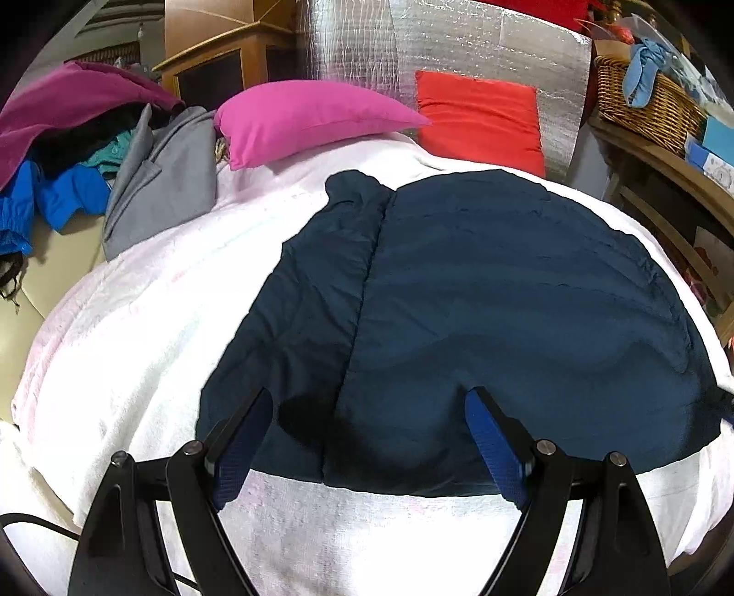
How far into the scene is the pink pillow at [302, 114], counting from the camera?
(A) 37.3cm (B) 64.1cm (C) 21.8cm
(A) 37.3cm
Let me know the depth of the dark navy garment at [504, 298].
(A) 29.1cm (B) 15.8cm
(B) 15.8cm
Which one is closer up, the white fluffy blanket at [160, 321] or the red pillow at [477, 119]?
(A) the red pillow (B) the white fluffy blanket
(B) the white fluffy blanket
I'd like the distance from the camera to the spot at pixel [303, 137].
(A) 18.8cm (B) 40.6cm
(B) 40.6cm
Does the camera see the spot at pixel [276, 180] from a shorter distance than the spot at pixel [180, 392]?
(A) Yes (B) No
(B) No
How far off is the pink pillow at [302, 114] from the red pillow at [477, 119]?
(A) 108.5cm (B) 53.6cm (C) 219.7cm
(B) 53.6cm
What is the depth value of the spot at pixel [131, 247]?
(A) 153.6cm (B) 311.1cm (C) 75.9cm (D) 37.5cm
(D) 37.5cm
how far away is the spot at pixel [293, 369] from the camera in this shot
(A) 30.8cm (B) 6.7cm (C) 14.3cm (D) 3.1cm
(C) 14.3cm
